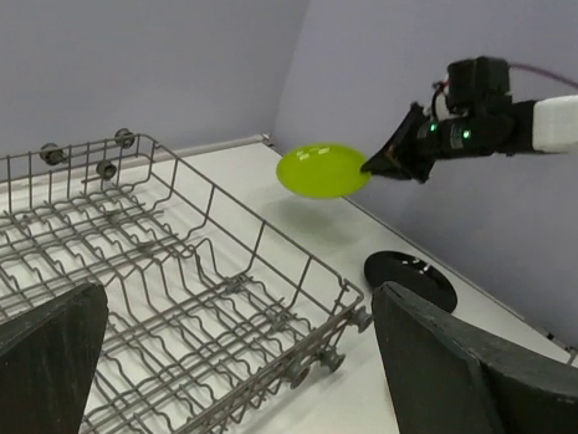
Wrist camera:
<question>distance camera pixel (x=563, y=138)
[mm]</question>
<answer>Approx. 526 mm</answer>
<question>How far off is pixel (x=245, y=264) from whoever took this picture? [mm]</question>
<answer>Approx. 706 mm</answer>
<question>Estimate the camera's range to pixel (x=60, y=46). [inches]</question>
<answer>Approx. 26.1 in</answer>
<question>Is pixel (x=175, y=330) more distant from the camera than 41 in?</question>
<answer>Nope</answer>
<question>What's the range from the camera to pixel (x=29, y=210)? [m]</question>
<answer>Approx. 0.659 m</answer>
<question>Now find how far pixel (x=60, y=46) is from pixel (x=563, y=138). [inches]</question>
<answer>Approx. 25.2 in</answer>
